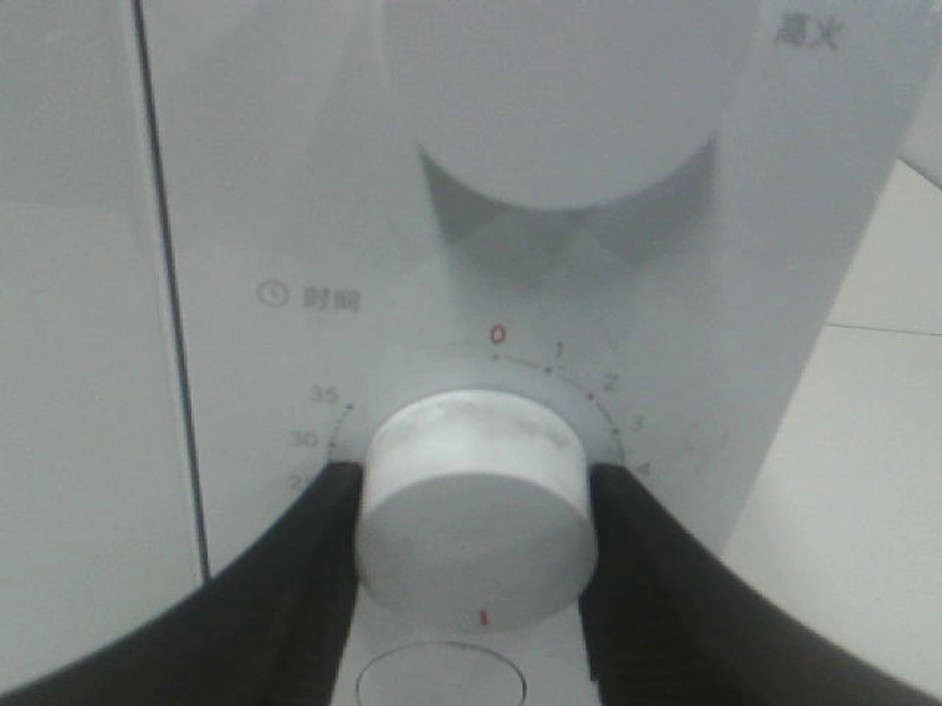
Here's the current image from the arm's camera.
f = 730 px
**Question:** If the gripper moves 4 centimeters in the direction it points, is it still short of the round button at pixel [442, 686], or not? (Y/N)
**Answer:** N.

